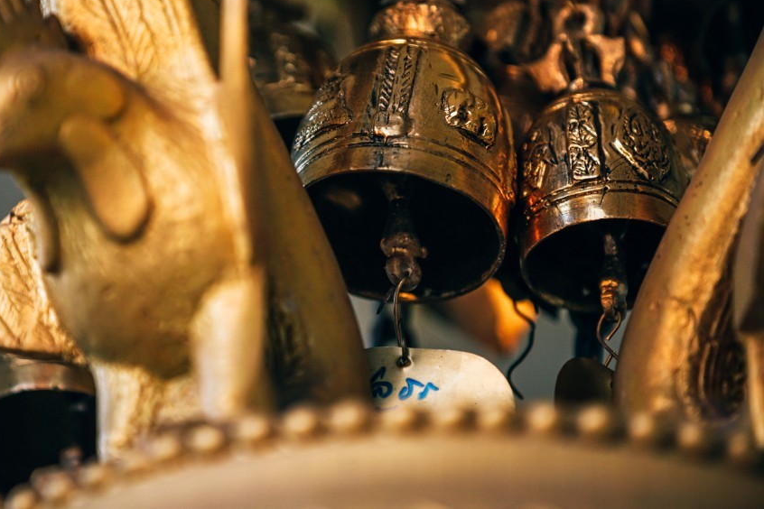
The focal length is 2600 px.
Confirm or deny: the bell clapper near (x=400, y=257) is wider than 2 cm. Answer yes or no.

no

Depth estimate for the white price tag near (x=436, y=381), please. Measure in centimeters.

53.9 cm

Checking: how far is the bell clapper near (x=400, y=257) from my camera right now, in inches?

22.1 in

